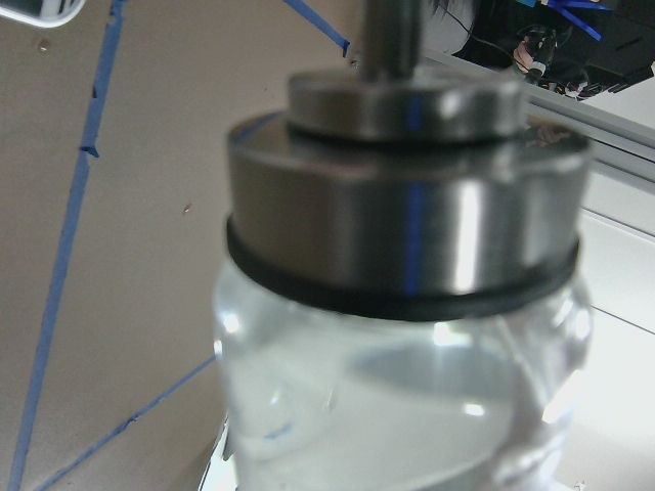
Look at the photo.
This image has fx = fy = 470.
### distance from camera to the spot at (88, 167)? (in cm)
25.8 cm

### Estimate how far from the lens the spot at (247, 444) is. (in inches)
10.9 in

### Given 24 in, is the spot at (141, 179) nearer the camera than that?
Yes

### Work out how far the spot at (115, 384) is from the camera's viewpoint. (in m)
0.388 m

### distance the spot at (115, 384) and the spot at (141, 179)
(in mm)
185 mm

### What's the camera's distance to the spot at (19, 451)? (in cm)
30.8 cm

